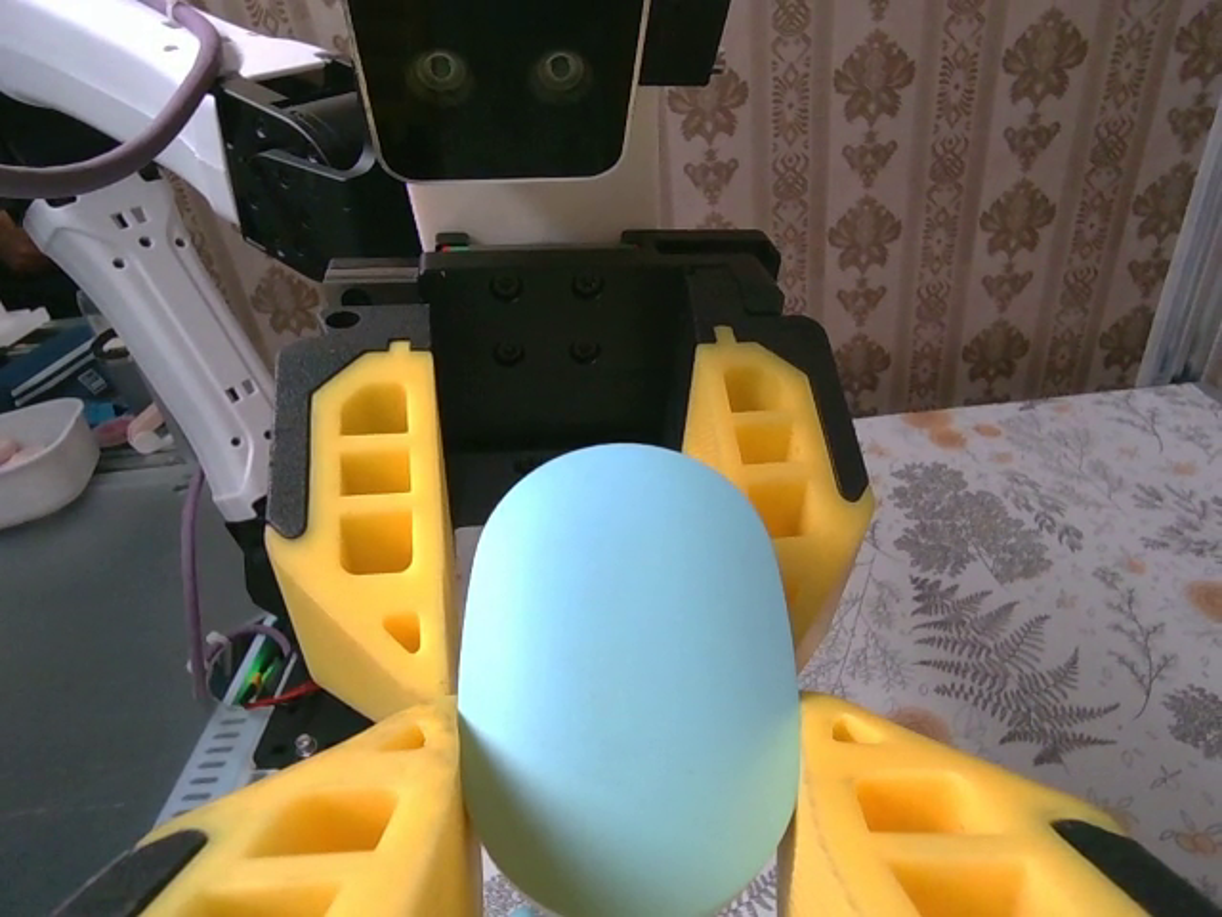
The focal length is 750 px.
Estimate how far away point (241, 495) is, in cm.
42.8
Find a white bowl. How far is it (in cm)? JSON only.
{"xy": [39, 459], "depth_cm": 70.5}
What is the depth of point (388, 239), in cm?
21.0
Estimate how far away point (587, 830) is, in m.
0.078
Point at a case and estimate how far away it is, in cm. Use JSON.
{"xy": [627, 669], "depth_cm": 8.4}
